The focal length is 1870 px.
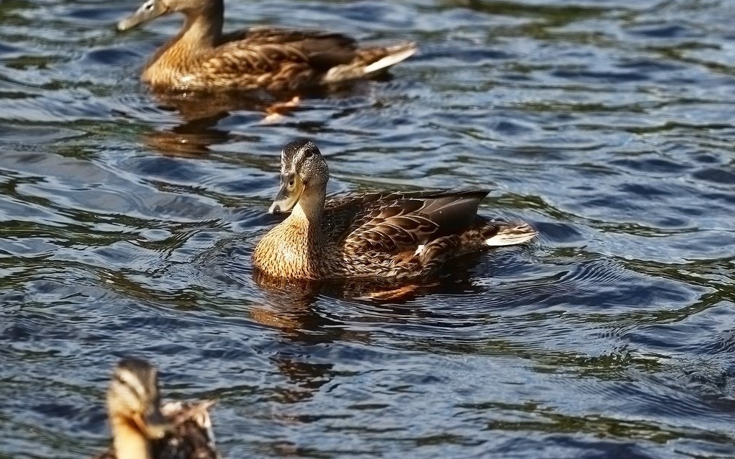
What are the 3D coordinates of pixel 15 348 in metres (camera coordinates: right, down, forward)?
(-1.96, 0.66, 10.43)

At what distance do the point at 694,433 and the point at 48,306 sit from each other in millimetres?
3854

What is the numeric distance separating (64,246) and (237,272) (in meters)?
1.16

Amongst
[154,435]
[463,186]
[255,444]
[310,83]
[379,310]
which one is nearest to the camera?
[154,435]

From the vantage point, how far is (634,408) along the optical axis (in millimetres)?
10333

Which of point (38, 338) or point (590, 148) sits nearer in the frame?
point (38, 338)

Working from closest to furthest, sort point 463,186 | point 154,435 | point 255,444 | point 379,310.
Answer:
1. point 154,435
2. point 255,444
3. point 379,310
4. point 463,186

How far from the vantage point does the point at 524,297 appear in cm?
1205

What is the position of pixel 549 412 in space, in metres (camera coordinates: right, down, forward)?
(0.99, 0.99, 10.17)

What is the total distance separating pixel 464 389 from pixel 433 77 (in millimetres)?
7028

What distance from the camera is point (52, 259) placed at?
12009 millimetres

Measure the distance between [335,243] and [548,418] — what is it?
2949 millimetres

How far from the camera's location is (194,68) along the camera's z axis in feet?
54.4

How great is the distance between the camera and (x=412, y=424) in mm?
9853

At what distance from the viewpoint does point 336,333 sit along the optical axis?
11218 mm

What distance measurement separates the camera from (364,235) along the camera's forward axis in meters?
12.7

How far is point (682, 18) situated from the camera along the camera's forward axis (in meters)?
18.9

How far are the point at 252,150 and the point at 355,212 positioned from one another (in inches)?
87.1

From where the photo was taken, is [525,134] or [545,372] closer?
[545,372]

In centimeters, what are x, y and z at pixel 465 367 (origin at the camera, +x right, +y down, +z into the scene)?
(56, 79, 1069)

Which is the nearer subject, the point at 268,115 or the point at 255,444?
the point at 255,444

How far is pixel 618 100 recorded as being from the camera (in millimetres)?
16421

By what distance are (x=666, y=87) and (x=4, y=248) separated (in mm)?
7033
